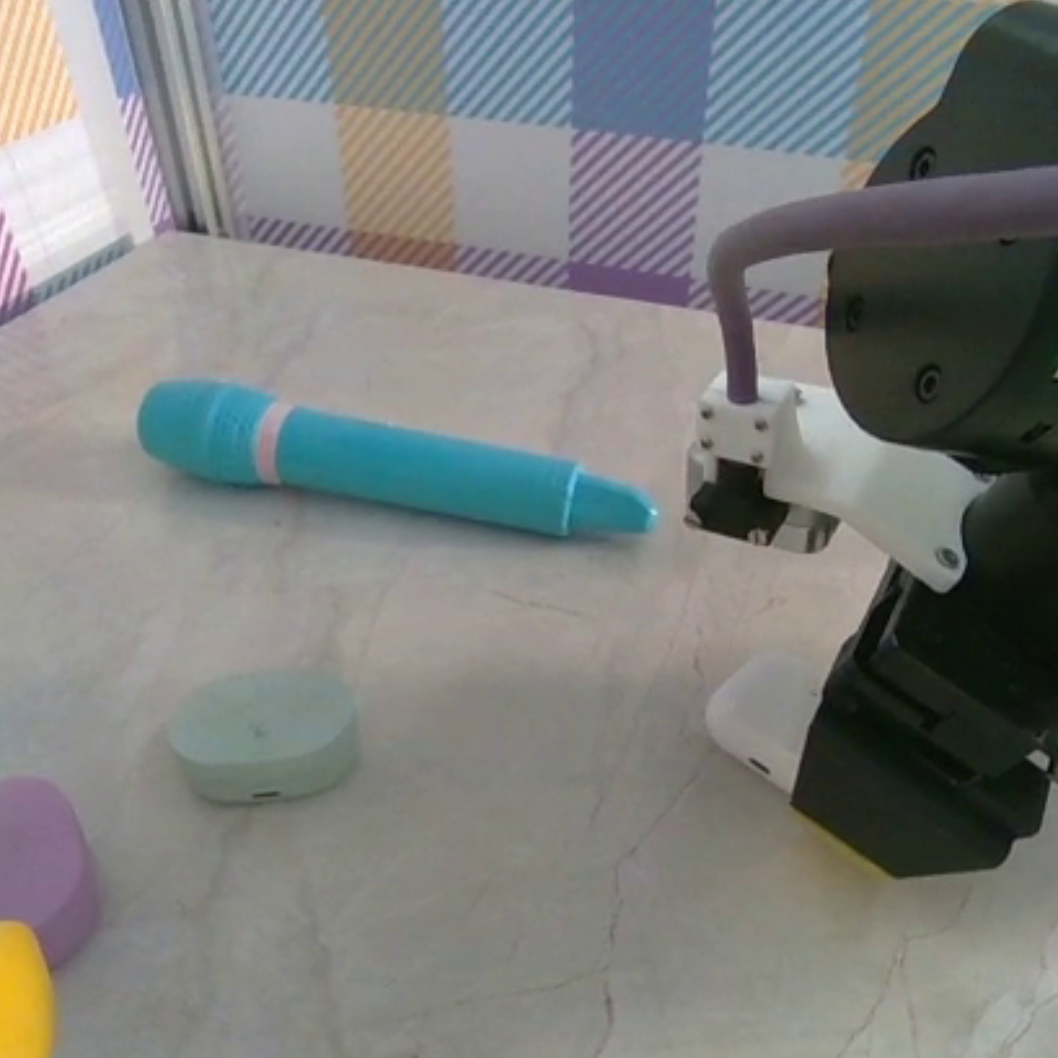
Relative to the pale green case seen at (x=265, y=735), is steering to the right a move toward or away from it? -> Away from.
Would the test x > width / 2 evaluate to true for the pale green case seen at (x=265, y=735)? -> No.
